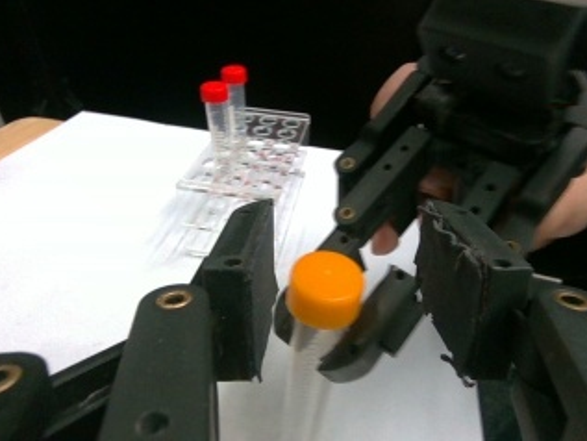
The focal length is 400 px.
the orange cap at (x=326, y=278) physical width ... 0.8 inches
the orange cap at (x=326, y=278) distance from viewpoint ... 4.4 inches
